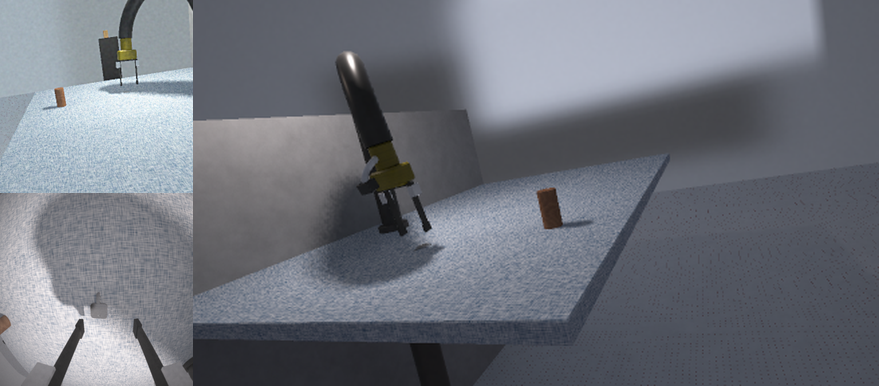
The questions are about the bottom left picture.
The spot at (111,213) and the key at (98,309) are 14.6 cm apart.
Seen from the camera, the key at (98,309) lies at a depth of 16.2 cm.
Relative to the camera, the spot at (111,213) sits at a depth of 11.9 cm.
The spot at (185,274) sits 12.4 cm from the camera.
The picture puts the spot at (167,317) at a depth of 15.1 cm.
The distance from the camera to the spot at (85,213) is 12.5 cm.
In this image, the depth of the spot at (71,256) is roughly 14.7 cm.
